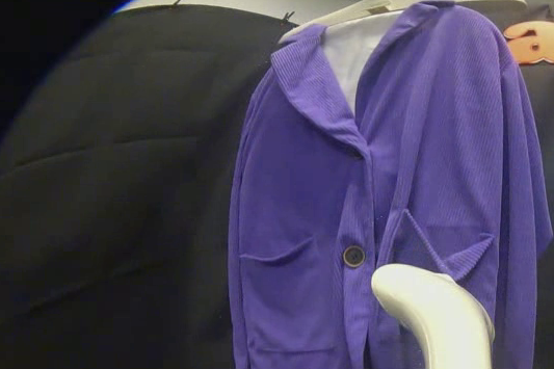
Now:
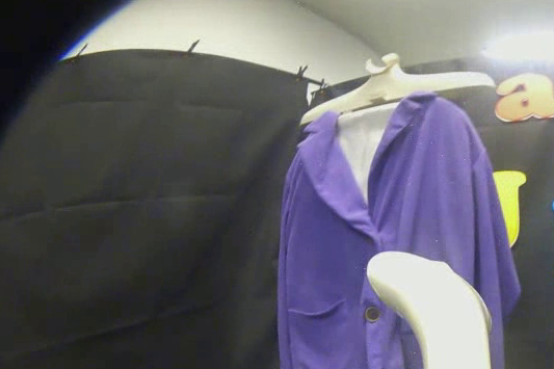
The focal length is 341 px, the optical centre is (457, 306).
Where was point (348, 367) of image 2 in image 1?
[318, 332]
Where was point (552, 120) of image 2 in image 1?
out of view
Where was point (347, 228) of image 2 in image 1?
[325, 139]
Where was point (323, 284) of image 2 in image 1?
[286, 217]
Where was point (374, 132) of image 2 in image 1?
[371, 38]
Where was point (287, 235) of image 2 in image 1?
[245, 160]
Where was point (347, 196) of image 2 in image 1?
[328, 103]
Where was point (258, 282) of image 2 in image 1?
[219, 234]
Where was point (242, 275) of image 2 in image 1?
[202, 227]
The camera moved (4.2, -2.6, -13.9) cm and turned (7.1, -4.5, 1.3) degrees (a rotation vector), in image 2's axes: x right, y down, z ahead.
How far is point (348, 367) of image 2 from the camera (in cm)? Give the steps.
In image 1: (318, 332)
Lens distortion: too large to triangulate
Estimated depth ≈ 49.8 cm
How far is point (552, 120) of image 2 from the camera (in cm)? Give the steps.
In image 1: out of view, so can't triangulate
Estimated depth ≈ 92.0 cm
